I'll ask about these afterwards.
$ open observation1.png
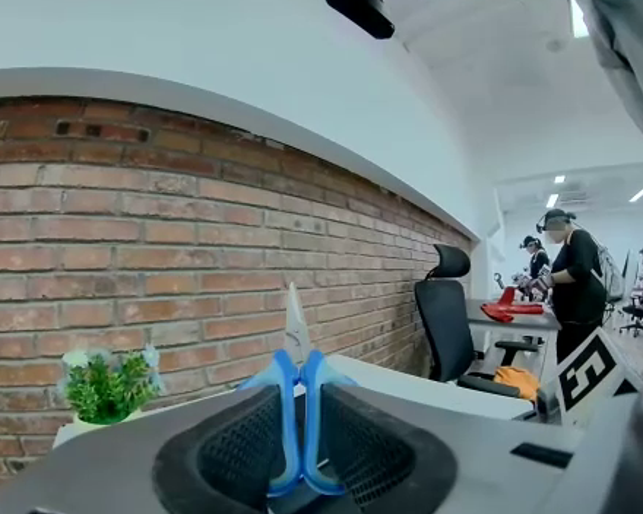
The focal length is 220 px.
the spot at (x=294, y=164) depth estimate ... 724 mm.
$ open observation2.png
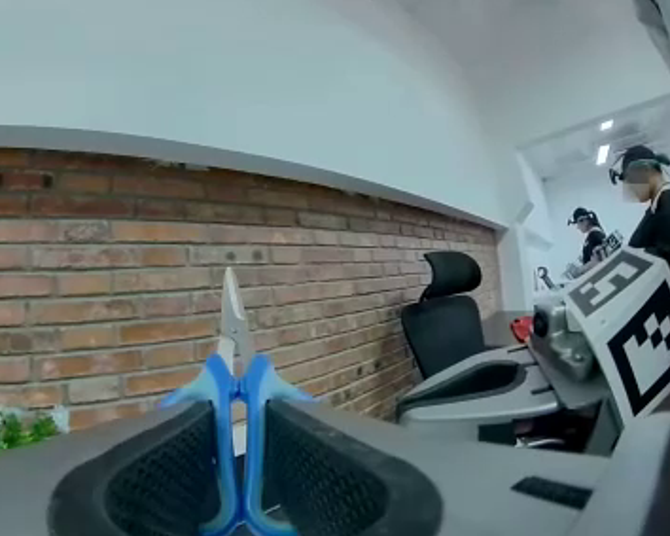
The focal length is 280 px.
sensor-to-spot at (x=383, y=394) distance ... 1156 mm.
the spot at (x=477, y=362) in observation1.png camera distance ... 2295 mm.
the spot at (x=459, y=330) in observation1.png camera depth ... 1115 mm.
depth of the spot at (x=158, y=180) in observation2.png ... 602 mm.
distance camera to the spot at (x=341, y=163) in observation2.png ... 906 mm.
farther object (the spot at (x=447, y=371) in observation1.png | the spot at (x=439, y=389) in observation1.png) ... The spot at (x=447, y=371) in observation1.png.
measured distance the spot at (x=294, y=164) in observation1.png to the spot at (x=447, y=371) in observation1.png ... 1169 mm.
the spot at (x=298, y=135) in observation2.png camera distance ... 779 mm.
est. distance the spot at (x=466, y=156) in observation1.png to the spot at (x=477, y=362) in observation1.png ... 2460 mm.
